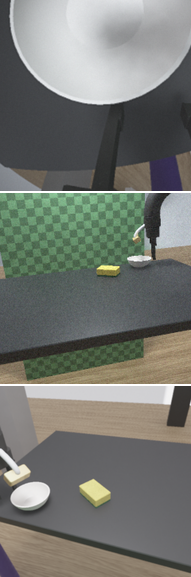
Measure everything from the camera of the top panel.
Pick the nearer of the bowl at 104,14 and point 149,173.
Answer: The nearer one is the bowl at 104,14.
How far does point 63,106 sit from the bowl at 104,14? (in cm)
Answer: Around 10.4 cm, point to point.
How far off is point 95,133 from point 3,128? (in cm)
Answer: Somewhere around 18.8 cm.
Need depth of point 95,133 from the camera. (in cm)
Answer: It's 17.6 cm away.
